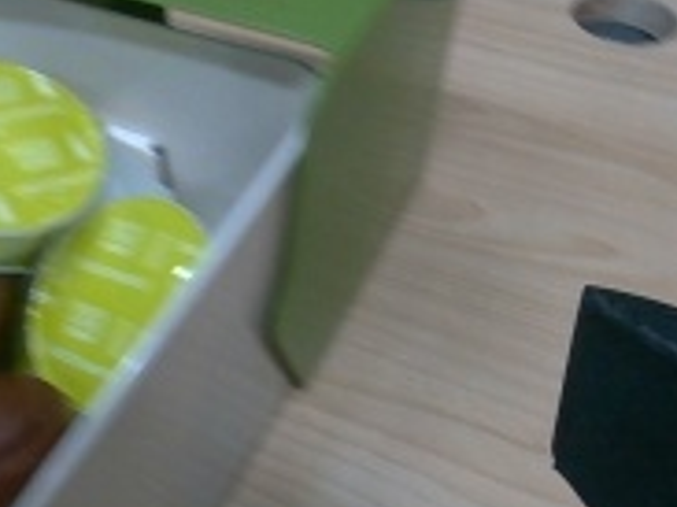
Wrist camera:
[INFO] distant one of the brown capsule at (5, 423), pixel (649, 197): pixel (649, 197)
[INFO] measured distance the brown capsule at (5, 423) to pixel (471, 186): 231 mm
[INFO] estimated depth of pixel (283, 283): 195 mm
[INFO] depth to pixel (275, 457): 250 mm
